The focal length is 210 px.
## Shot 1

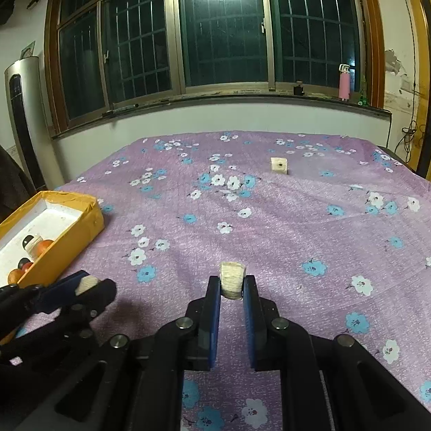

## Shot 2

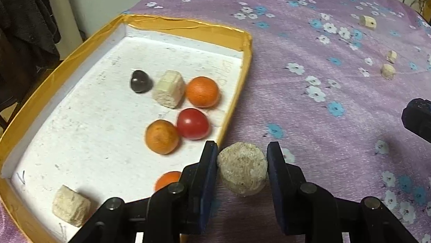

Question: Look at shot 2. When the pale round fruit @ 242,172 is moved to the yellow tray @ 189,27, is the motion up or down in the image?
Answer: up

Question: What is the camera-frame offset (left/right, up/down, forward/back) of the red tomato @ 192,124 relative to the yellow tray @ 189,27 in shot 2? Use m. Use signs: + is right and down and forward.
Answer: [+0.030, +0.115, -0.099]

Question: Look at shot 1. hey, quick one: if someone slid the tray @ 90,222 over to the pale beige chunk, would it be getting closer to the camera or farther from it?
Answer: closer

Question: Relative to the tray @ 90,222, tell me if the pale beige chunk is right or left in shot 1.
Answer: right

